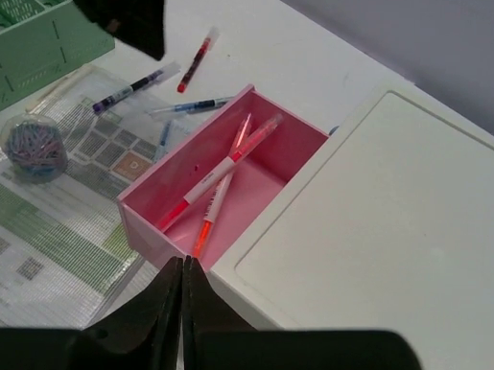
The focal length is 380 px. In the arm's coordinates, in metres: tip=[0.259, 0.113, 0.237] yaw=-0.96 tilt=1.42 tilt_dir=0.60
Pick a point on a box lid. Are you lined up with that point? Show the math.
Box lid: pixel (384, 236)
Where the gripper would land, going straight down: (176, 366)
Offset right in the picture ≈ 0.127 m
Offset up in the picture ≈ 0.054 m
Picture right, in the arm's axes = (cos(yaw), sin(yaw)) = (cos(-0.96), sin(-0.96)) = (0.574, -0.819)
Picture up, in the arm's axes = (-sin(yaw), cos(yaw)) = (0.819, 0.574)
Move = offset right · picture right + offset up · picture up = 0.127 · (0.574, -0.819) + 0.054 · (0.819, 0.574) = (0.117, -0.073) m
Goal = tip + move = (0.259, 0.113) + (0.117, -0.073) = (0.376, 0.040) m
Length of the move = √(0.117² + (-0.073)²) = 0.138 m
Lined up (within 0.02 m)? 0.138 ≥ 0.02, so no
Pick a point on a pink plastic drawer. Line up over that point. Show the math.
Pink plastic drawer: pixel (277, 159)
Where the gripper would land, going straight down: (176, 366)
Offset right in the picture ≈ 0.081 m
Offset up in the picture ≈ 0.157 m
Picture right, in the arm's axes = (cos(yaw), sin(yaw)) = (cos(-0.96), sin(-0.96)) = (0.574, -0.819)
Picture up, in the arm's axes = (-sin(yaw), cos(yaw)) = (0.819, 0.574)
Move = offset right · picture right + offset up · picture up = 0.081 · (0.574, -0.819) + 0.157 · (0.819, 0.574) = (0.175, 0.024) m
Goal = tip + move = (0.259, 0.113) + (0.175, 0.024) = (0.434, 0.137) m
Length of the move = √(0.175² + 0.024²) = 0.177 m
Lined up before moving (within 0.02 m)? 0.177 ≥ 0.02, so no
